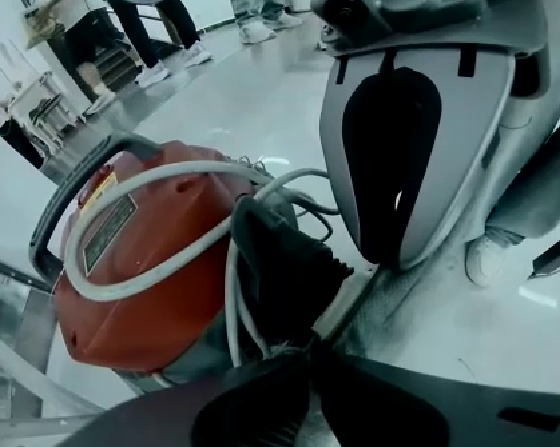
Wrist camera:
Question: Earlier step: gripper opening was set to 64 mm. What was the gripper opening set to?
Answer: The gripper opening was set to 64 mm.

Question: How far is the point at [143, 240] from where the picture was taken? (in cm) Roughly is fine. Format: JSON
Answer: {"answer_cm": 10}

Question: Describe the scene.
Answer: A red machine with a dark handle and a pale looped hose sits on a shiny, light floor. Beside it is a grey, rounded panel with a black centre, and dark gripper jaws show at the bottom edge. People's legs and shoes are visible in the background.

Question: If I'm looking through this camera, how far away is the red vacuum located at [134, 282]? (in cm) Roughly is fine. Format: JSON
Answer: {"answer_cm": 8}

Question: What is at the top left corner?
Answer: People's legs and shoes.

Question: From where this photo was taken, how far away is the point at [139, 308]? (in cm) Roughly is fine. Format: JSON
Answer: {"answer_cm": 9}

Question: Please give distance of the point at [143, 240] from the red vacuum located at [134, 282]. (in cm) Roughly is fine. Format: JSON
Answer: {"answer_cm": 3}

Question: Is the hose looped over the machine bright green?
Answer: No, it's pale grey.

